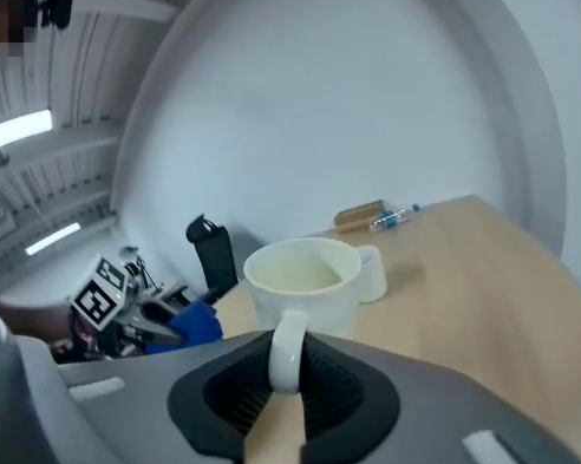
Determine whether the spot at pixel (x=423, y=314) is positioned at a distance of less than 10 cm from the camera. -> no
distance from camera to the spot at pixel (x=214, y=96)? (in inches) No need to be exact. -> roughly 38 in
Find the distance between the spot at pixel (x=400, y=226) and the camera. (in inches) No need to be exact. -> roughly 24 in
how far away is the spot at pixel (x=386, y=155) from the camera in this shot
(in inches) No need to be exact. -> roughly 28 in
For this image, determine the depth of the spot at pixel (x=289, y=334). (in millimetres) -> roughly 89 mm
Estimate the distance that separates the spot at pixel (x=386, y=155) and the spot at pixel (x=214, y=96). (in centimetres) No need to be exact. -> roughly 110 cm
